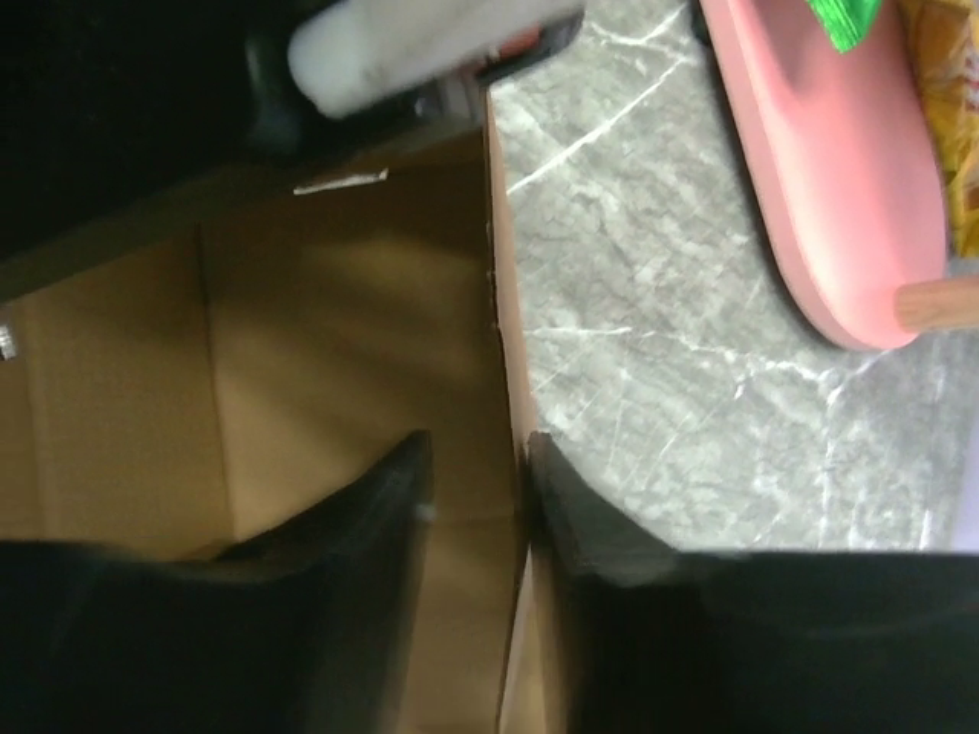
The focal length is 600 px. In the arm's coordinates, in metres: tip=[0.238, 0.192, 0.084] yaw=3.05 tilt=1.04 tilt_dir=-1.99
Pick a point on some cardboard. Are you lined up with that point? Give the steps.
Cardboard: at (208, 381)
Where the gripper would land, going straight down: (382, 429)
Offset right in the picture ≈ -0.058 m
Offset up in the picture ≈ 0.016 m
Picture right, in the arm's axes = (cos(yaw), sin(yaw)) = (cos(3.05), sin(3.05)) = (-0.996, 0.091)
Picture up, in the arm's axes = (-sin(yaw), cos(yaw)) = (-0.091, -0.996)
Move = offset right × picture right + offset up × picture up = -0.058 × (-0.996, 0.091) + 0.016 × (-0.091, -0.996) = (0.056, -0.021) m
Goal = tip + move = (0.238, 0.192) + (0.056, -0.021) = (0.294, 0.171) m
Length of the move = √(0.056² + (-0.021)²) = 0.060 m
Lined up (within 0.02 m)? 0.060 ≥ 0.02, so no
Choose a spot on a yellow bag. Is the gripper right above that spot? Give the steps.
Yellow bag: at (943, 26)
Where the gripper would land, going straight down: (382, 429)
Offset right in the picture ≈ 0.329 m
Offset up in the picture ≈ 0.239 m
Picture right, in the arm's axes = (cos(yaw), sin(yaw)) = (cos(3.05), sin(3.05)) = (-0.996, 0.091)
Picture up, in the arm's axes = (-sin(yaw), cos(yaw)) = (-0.091, -0.996)
Move = offset right × picture right + offset up × picture up = 0.329 × (-0.996, 0.091) + 0.239 × (-0.091, -0.996) = (-0.349, -0.208) m
Goal = tip + move = (0.238, 0.192) + (-0.349, -0.208) = (-0.111, -0.016) m
Length of the move = √((-0.349)² + (-0.208)²) = 0.406 m
Lined up (within 0.02 m)? 0.406 ≥ 0.02, so no
